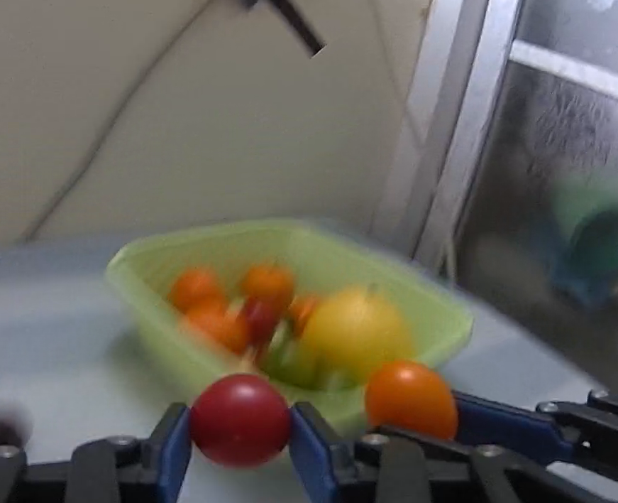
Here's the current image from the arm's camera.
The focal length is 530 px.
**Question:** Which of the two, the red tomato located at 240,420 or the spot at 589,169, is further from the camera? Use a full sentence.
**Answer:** Looking at the red tomato located at 240,420 and the spot at 589,169, the one further back is the spot at 589,169.

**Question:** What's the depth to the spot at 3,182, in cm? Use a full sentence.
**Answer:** The camera is separated from the spot at 3,182 by 38 cm.

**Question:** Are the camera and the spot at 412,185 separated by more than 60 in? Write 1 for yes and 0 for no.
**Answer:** 0

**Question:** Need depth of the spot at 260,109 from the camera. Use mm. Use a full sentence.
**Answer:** The spot at 260,109 has a depth from the camera of 508 mm.

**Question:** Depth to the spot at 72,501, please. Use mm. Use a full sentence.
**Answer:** The spot at 72,501 appears at a camera distance of 71 mm.

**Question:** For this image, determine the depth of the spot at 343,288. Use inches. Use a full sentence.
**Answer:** The spot at 343,288 has a depth from the camera of 15 in.

